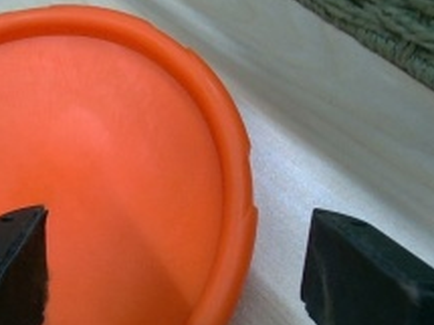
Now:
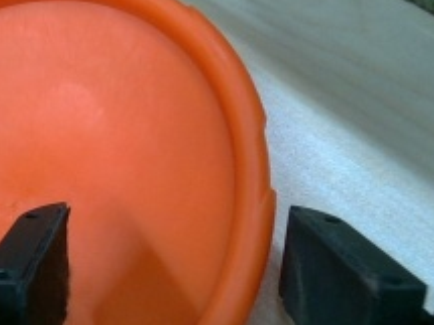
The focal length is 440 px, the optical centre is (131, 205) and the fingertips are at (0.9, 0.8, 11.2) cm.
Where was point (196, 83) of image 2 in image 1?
[191, 113]
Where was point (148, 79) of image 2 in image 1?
[149, 108]
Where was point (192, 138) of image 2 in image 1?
[187, 160]
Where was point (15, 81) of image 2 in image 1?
[28, 105]
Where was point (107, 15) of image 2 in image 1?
[114, 50]
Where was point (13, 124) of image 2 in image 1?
[25, 142]
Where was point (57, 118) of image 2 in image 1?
[66, 138]
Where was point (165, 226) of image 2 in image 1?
[162, 236]
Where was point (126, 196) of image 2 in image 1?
[127, 209]
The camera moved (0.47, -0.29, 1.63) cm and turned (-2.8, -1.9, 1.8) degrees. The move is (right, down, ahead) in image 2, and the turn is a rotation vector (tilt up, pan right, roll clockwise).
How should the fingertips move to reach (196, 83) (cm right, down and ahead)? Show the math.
Match in image 1: (191, 113)
Lens distortion: small
Without the rotation = (191, 113) rotated by (2.8, 1.9, -1.8) degrees = (203, 88)
Disparity in x = 203 − 196 = 7 px, too small to triangulate
Estimated depth ≈ 12.3 cm
Right of the camera = (x − centre x) × depth / focal length = (196 − 131) × 12.3 / 440 = 1.8 cm
Down from the camera = (y − centre y) × depth / focal length = (83 − 205) × 12.3 / 440 = -3.4 cm
From the fingertips = (right, down, depth) − fingertips = (1.8, -3.4, 12.3) − (0.9, 0.8, 11.2) = (0.9, -4.2, 1.1) cm
Would closing now pinch that exact spot? no
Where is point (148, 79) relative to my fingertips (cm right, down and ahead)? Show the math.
Match in image 1: (149, 108)
Lens distortion: small, but the point shifts too little to triangulate reliably
Estimated depth ≈ 13.0 cm
Right of the camera = (x − centre x) × depth / focal length = (148 − 131) × 13.0 / 440 = 0.5 cm
Down from the camera = (y − centre y) × depth / focal length = (79 − 205) × 13.0 / 440 = -3.7 cm
From the fingertips = (right, down, depth) − fingertips = (0.5, -3.7, 13.0) − (0.9, 0.8, 11.2) = (-0.4, -4.5, 1.8) cm
Would closing now pinch that exact spot? no
